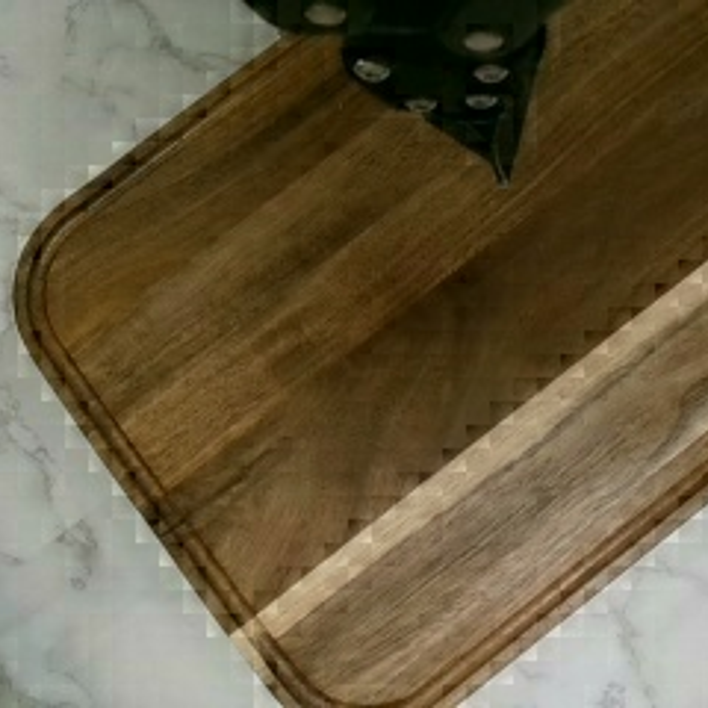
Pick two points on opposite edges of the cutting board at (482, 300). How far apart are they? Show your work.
Physical span: about 31.4 cm
Endpoints: (281, 43), (665, 533)
Span in the image = sqrt((665 - 281)^2 + (533 - 43)^2) = 623 px
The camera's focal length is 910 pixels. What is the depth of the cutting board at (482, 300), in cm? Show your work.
Depth = focal length * physical span / span in the image = 910 * 31.4 / 623 = 45.9 cm
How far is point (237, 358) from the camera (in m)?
0.448
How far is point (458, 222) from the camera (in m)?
0.453
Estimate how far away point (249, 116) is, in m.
0.468
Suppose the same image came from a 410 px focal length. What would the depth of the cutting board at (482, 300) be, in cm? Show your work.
Depth = focal length * physical span / span in the image = 410 * 31.4 / 623 = 20.7 cm
